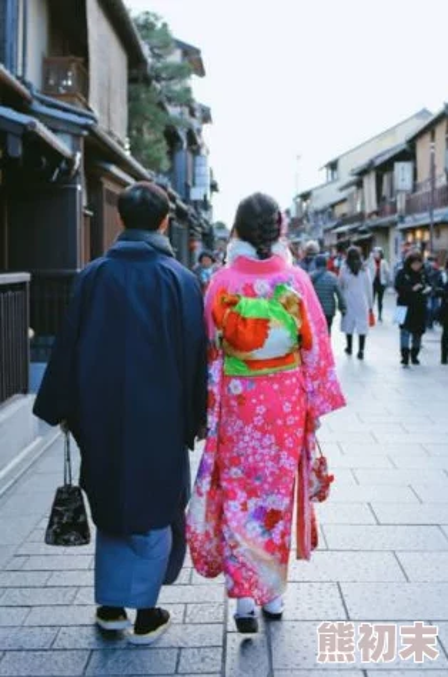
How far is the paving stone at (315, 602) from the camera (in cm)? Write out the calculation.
Endpoints: (284, 604), (342, 604)
Actual size ≈ 28.5 cm
Apparent size = 342 − 284 = 58 px
Focal length ≈ 860 px
Depth = focal length × actual size ÷ apparent size = 860 × 28.5 ÷ 58 = 422.6 cm
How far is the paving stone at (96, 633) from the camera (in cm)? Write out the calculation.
Endpoints: (70, 632), (125, 634)
Actual size ≈ 24.7 cm
Apparent size = √((125 − 70)² + (634 − 632)²) = 55 px
Depth = focal length × actual size ÷ apparent size = 860 × 24.7 ÷ 55 = 386.2 cm
